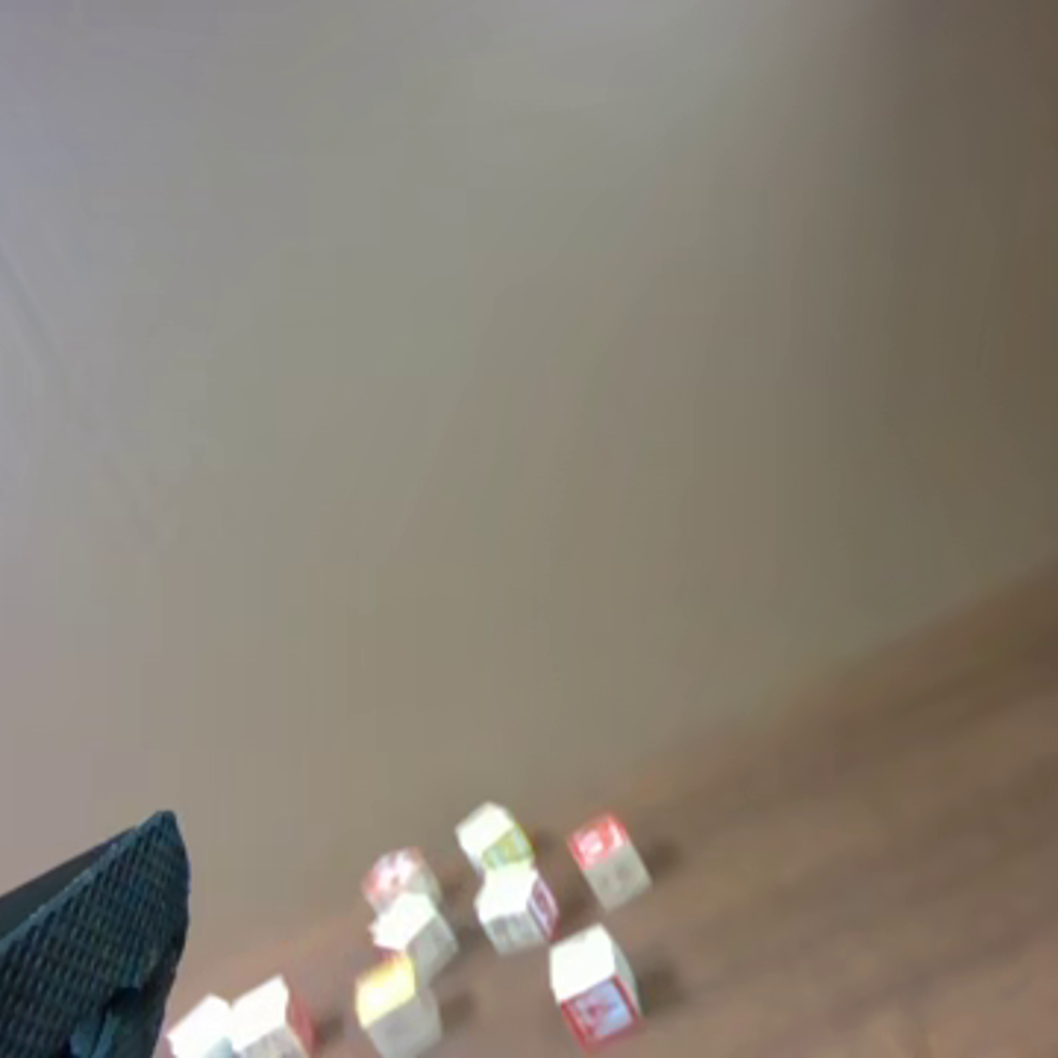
Q: What width must the gripper clear to close on the white bird cube at pixel [515, 894]?
(a) 40 mm (b) 88 mm (c) 192 mm
A: (a)
Q: From the camera, how far is the white bird cube at pixel [515, 894]?
(a) 510 mm (b) 887 mm
A: (a)
